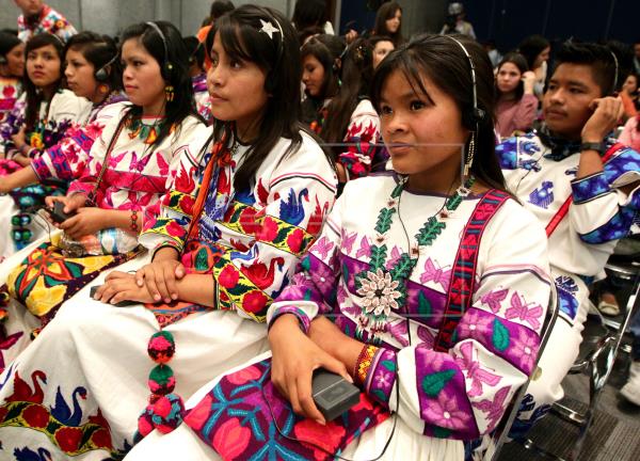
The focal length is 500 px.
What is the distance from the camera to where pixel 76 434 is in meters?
1.26

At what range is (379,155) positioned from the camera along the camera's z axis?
1.46m

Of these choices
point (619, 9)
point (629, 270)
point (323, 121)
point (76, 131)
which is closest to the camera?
point (629, 270)

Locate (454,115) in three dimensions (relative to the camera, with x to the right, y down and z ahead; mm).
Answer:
(276, -235, 1014)

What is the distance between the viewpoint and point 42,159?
2219 mm

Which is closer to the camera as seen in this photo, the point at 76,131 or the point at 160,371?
the point at 160,371

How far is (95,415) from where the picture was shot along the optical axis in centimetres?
126

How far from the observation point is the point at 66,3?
17.2ft

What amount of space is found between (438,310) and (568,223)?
2.70 feet

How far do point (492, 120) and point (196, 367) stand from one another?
0.90m

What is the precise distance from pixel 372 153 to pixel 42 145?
2.04 meters

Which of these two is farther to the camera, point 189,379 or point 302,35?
point 302,35

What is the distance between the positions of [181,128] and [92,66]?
3.19 feet

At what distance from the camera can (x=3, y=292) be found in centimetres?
161

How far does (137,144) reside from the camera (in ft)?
6.24

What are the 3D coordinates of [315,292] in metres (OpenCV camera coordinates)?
(-0.01, 0.15, 1.15)

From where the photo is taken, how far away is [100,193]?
192cm

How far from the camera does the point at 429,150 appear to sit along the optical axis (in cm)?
101

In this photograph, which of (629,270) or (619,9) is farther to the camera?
(619,9)

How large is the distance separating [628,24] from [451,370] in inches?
277

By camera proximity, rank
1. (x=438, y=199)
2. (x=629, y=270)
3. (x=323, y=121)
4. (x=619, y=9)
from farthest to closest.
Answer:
1. (x=619, y=9)
2. (x=323, y=121)
3. (x=629, y=270)
4. (x=438, y=199)

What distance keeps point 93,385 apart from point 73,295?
40cm

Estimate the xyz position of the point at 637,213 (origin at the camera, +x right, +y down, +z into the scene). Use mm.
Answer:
(967, -50, 1510)
